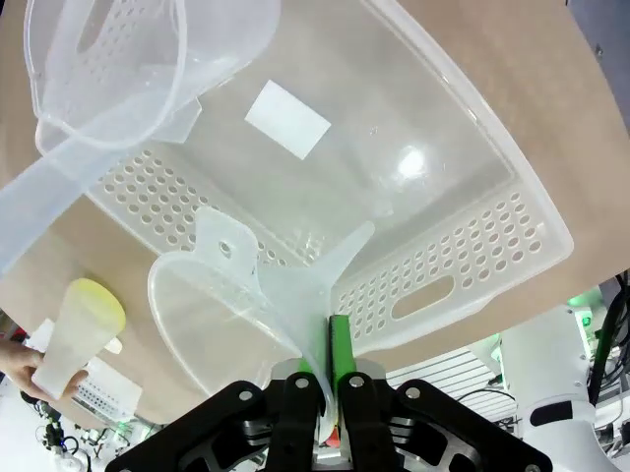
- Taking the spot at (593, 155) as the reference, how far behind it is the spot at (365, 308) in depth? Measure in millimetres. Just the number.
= 87
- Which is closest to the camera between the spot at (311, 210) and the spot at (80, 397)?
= spot at (311, 210)
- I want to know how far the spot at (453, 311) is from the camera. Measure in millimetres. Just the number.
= 205
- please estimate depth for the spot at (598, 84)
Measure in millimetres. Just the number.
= 157
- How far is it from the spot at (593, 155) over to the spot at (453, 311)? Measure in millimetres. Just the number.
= 148
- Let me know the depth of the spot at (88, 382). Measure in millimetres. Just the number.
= 731
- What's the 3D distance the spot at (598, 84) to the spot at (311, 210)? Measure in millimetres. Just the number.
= 230
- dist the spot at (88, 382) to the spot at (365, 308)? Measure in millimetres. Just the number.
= 834
